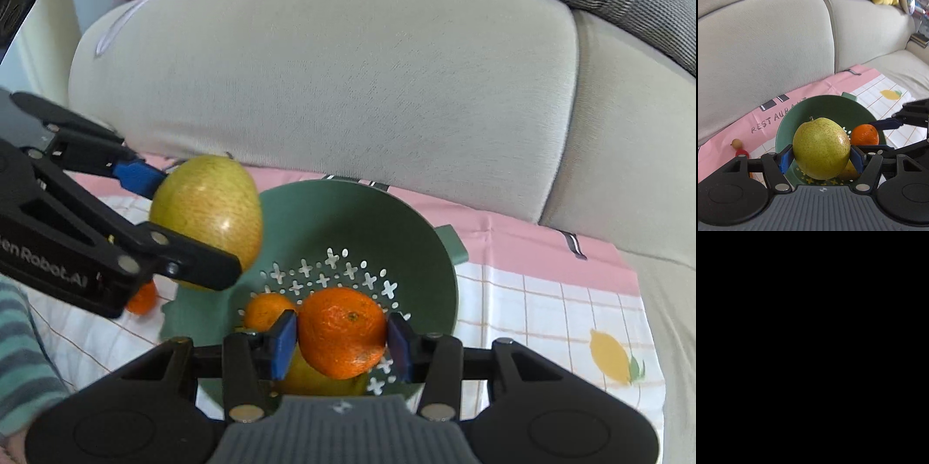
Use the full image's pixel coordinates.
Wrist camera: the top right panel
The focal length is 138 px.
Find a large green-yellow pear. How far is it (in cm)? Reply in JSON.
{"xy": [821, 148], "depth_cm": 11.7}
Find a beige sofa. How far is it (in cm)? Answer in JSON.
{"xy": [766, 47], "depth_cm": 29.8}
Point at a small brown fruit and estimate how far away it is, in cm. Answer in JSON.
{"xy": [736, 143], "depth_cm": 25.6}
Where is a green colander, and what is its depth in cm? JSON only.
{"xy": [793, 109], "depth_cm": 24.5}
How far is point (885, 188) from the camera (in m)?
0.06
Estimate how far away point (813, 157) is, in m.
0.12
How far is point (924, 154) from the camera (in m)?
0.11
